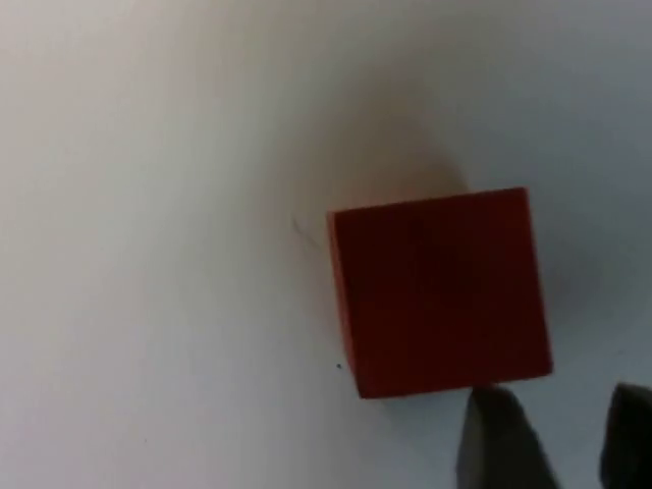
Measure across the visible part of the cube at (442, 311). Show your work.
True size ≈ 4.5 cm
Edges: (426, 199), (453, 388)
Apparent size = √((453 − 426)² + (388 − 199)²) = 191 px
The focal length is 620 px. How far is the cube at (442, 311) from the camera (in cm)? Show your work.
Depth = focal length × true size / apparent size = 620 × 4.5 / 191 = 14.6 cm
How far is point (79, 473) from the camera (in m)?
0.19
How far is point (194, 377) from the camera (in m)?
0.19
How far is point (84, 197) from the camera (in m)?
0.19
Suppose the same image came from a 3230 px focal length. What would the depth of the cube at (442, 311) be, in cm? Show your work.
Depth = focal length × true size / apparent size = 3230 × 4.5 / 191 = 76.1 cm
